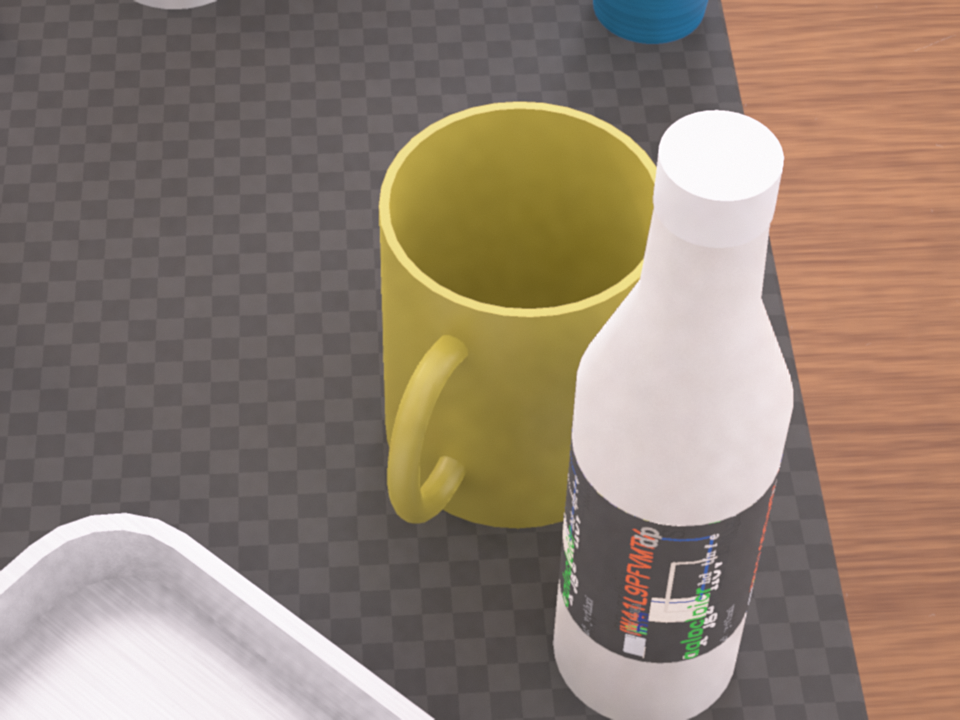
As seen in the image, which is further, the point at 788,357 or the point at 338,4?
the point at 338,4

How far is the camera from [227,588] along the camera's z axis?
0.661 m

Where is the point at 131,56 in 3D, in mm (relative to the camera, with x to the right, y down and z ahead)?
(-142, -124, 854)

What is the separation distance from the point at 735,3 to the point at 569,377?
1.486m

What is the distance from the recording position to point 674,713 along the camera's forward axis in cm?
66.4

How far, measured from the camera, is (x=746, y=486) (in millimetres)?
572

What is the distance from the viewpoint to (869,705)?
5.223 feet

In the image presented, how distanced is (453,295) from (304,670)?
130mm

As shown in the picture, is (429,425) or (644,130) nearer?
(429,425)

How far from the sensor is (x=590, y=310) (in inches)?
24.80

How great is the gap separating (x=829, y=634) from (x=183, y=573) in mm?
213

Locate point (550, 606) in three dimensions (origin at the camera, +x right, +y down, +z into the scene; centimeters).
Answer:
(2.3, 8.2, 69.5)

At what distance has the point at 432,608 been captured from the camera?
0.694 metres

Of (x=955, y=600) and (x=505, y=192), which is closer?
(x=505, y=192)

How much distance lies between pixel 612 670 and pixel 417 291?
0.132m

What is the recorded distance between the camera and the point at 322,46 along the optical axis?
860 mm

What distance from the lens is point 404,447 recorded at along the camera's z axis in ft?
2.086
